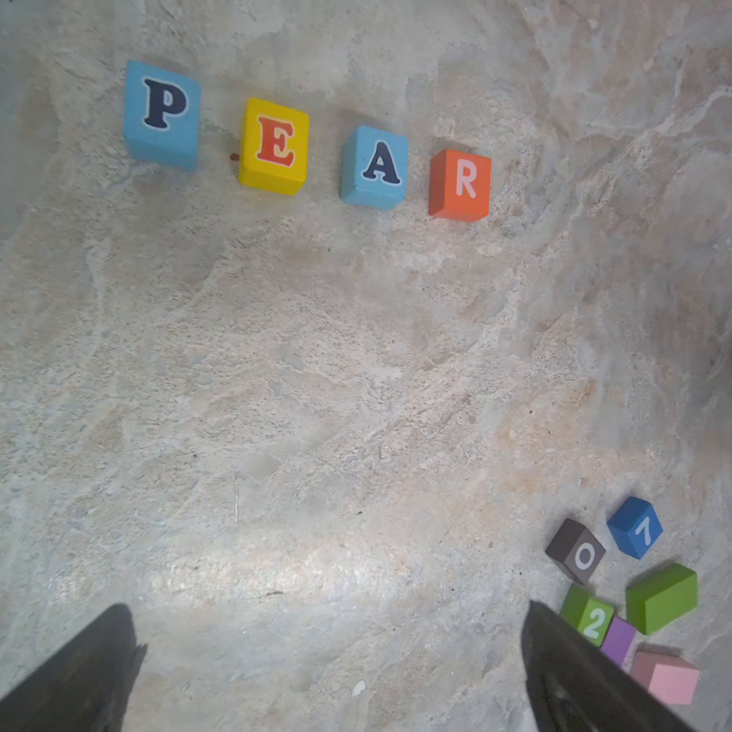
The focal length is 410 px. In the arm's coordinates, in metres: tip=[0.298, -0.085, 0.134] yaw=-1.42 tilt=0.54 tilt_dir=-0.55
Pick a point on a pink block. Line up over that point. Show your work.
Pink block: at (667, 674)
Going straight down, the gripper lands at: (246, 474)
Error right in the picture ≈ 0.324 m
Error up in the picture ≈ -0.180 m
Picture right, in the arm's axes = (cos(yaw), sin(yaw)) = (cos(-1.42), sin(-1.42)) = (0.150, -0.989)
Picture up, in the arm's axes = (-sin(yaw), cos(yaw)) = (0.989, 0.150)
Move = error right · picture right + error up · picture up = 0.324 · (0.150, -0.989) + (-0.180) · (0.989, 0.150) = (-0.129, -0.347) m
New position = tip + move = (0.298, -0.085) + (-0.129, -0.347) = (0.169, -0.432) m
Length of the move = √((-0.129)² + (-0.347)²) = 0.370 m
Lined up before moving (within 0.02 m)? 0.370 ≥ 0.02, so no
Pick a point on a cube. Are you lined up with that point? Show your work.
Cube: at (374, 166)
Going straight down, the gripper lands at: (246, 474)
Error right in the picture ≈ 0.061 m
Error up in the picture ≈ 0.141 m
Picture right, in the arm's axes = (cos(yaw), sin(yaw)) = (cos(-1.42), sin(-1.42)) = (0.150, -0.989)
Picture up, in the arm's axes = (-sin(yaw), cos(yaw)) = (0.989, 0.150)
Move = error right · picture right + error up · picture up = 0.061 · (0.150, -0.989) + 0.141 · (0.989, 0.150) = (0.149, -0.039) m
New position = tip + move = (0.298, -0.085) + (0.149, -0.039) = (0.447, -0.124) m
Length of the move = √(0.149² + (-0.039)²) = 0.154 m
Lined up (within 0.02 m)? 0.154 ≥ 0.02, so no
